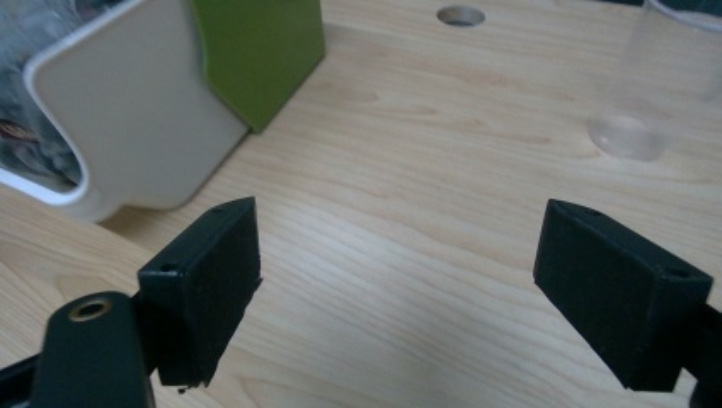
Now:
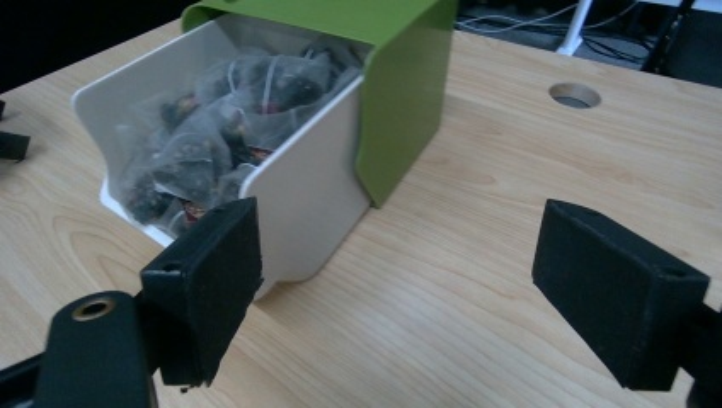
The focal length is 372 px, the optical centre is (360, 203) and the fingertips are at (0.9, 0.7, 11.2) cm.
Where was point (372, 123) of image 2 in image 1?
[215, 27]
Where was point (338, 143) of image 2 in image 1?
[177, 47]
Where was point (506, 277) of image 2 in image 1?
[381, 180]
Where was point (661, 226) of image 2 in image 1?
[529, 120]
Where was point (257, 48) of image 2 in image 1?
out of view
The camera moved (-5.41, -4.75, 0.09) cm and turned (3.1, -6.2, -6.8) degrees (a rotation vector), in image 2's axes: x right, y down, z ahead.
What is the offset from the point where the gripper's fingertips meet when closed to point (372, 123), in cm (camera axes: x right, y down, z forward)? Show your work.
In image 1: (215, 27)
Lens distortion: small
Corrected for the turn = (215, 27) rotated by (-3.1, 6.2, 6.8) degrees = (282, 44)
Shift in x = 282 - 372 = -90 px
Pixels from centre = 282 - 360 = -78 px
Depth = (focal length * move right - pixels from centre * move ahead) / shift = (372 * (-5.41) - (-78) * 0.09) / (-90) = (-2012.52 - (-7.02)) / (-90) = -2005.5 / (-90) = 22.3 cm
Right of the camera = (x - centre x) * depth / focal length = (372 - 360) * 22.3 / 372 = 0.7 cm
Down from the camera = (y - centre y) * depth / focal length = (123 - 203) * 22.3 / 372 = -4.8 cm
Offset = (right, down, depth) - fingertips = (0.7, -4.8, 22.3) - (0.9, 0.7, 11.2) = (-0.2, -5.5, 11.1) cm
Would the fingertips close on that exact spot? no
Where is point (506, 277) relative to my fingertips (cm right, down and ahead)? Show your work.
In image 1: (381, 180)
Lens distortion: small
Corrected for the turn = (381, 180) rotated by (-3.1, 6.2, 6.8) degrees = (423, 205)
Shift in x = 423 - 506 = -83 px
Pixels from centre = 423 - 360 = 63 px
Depth = (focal length * move right - pixels from centre * move ahead) / shift = (372 * (-5.41) - 63 * 0.09) / (-83) = (-2012.52 - 5.67) / (-83) = -2018.19 / (-83) = 24.3 cm
Right of the camera = (x - centre x) * depth / focal length = (506 - 360) * 24.3 / 372 = 9.5 cm
Down from the camera = (y - centre y) * depth / focal length = (277 - 203) * 24.3 / 372 = 4.8 cm
Offset = (right, down, depth) - fingertips = (9.5, 4.8, 24.3) - (0.9, 0.7, 11.2) = (8.6, 4.1, 13.1) cm
Would the fingertips close on that exact spot? no
